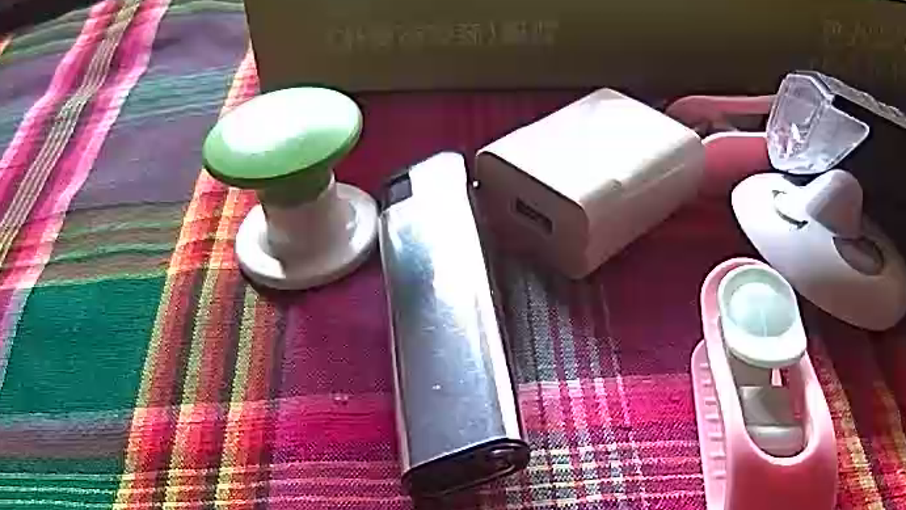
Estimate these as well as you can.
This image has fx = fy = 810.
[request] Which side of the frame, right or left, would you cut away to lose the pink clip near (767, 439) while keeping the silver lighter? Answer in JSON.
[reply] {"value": "right"}
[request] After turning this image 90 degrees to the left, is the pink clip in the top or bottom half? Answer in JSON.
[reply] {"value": "top"}
